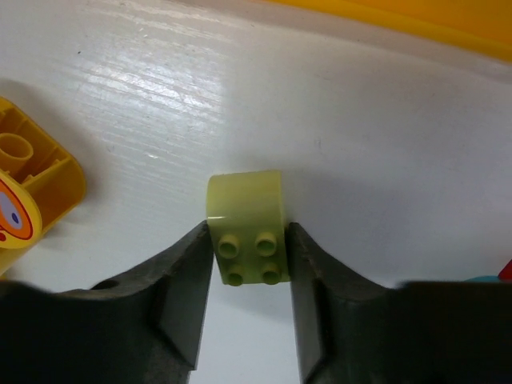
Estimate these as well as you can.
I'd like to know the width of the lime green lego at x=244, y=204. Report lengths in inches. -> about 1.2 in
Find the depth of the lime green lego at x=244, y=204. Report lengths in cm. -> about 12.7 cm
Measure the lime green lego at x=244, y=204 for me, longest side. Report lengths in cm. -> about 5.0 cm
